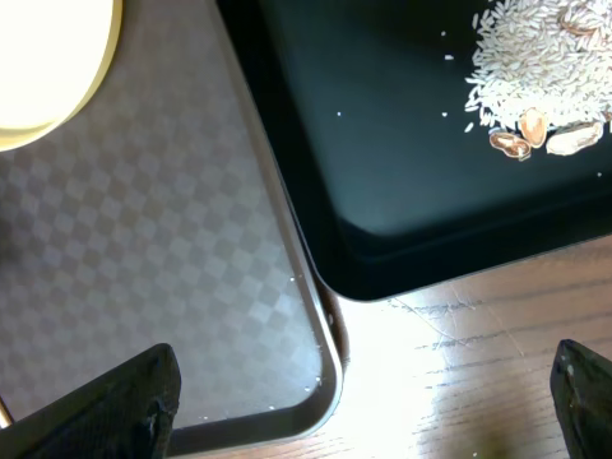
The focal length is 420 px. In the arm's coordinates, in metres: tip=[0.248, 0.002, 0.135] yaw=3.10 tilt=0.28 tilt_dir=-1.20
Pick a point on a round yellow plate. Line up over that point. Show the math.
Round yellow plate: pixel (33, 45)
Going straight down, the gripper lands at: (387, 244)
Offset right in the picture ≈ -0.204 m
Offset up in the picture ≈ 0.112 m
Picture right, in the arm's axes = (cos(yaw), sin(yaw)) = (cos(3.10), sin(3.10)) = (-0.999, 0.042)
Picture up, in the arm's axes = (-sin(yaw), cos(yaw)) = (-0.042, -0.999)
Move = offset right · picture right + offset up · picture up = -0.204 · (-0.999, 0.042) + 0.112 · (-0.042, -0.999) = (0.199, -0.120) m
New position = tip + move = (0.248, 0.002) + (0.199, -0.120) = (0.447, -0.118) m
Distance to move = √(0.199² + (-0.120)²) = 0.232 m
Lined up to begin with (within 0.02 m)? 0.232 ≥ 0.02, so no
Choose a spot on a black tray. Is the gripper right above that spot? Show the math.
Black tray: pixel (425, 209)
Going straight down, the gripper lands at: (387, 244)
Offset right in the picture ≈ 0.021 m
Offset up in the picture ≈ 0.020 m
Picture right, in the arm's axes = (cos(yaw), sin(yaw)) = (cos(3.10), sin(3.10)) = (-0.999, 0.042)
Picture up, in the arm's axes = (-sin(yaw), cos(yaw)) = (-0.042, -0.999)
Move = offset right · picture right + offset up · picture up = 0.021 · (-0.999, 0.042) + 0.020 · (-0.042, -0.999) = (-0.022, -0.019) m
New position = tip + move = (0.248, 0.002) + (-0.022, -0.019) = (0.226, -0.017) m
Distance to move = √((-0.022)² + (-0.019)²) = 0.029 m
Lined up (within 0.02 m)? 0.029 ≥ 0.02, so no
